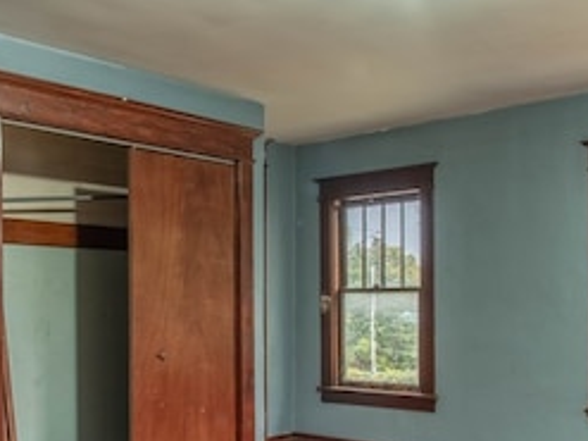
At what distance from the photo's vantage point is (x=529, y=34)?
432 centimetres

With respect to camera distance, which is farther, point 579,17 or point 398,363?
point 398,363

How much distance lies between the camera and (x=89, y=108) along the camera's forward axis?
14.6 ft

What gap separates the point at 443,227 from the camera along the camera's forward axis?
6171 mm

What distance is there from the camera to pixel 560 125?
5681mm

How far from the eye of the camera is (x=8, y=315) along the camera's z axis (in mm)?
4851

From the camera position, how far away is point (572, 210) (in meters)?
5.57

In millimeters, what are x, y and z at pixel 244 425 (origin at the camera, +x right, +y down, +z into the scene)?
(-328, 1336, 5174)

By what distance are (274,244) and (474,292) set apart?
71.4 inches

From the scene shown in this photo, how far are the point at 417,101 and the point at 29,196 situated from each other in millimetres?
2661

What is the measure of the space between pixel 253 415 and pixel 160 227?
142 centimetres

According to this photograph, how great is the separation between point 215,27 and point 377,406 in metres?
3.49

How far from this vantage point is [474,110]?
6.02 m

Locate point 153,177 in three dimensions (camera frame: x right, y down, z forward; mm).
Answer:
(-830, -241, 4804)

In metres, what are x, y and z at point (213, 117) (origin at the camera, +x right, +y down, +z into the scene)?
(-0.51, -0.63, 5.19)

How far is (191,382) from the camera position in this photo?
4.88 m

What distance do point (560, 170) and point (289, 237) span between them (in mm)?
2376

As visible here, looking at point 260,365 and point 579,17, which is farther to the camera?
point 260,365

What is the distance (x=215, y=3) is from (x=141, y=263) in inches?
63.3

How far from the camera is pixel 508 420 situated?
224 inches
